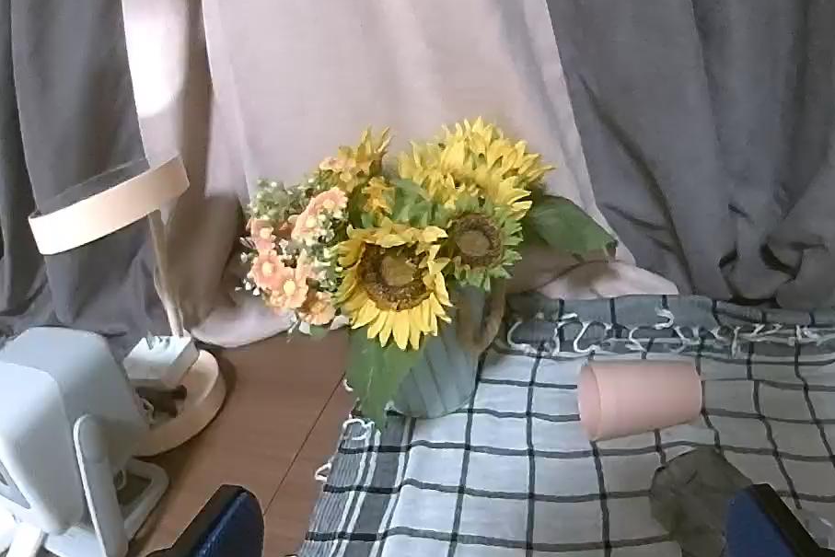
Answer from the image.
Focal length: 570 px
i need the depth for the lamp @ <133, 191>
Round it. 0.41 m
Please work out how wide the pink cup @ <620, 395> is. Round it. 0.07 m
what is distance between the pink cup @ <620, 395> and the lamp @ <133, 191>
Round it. 0.47 m
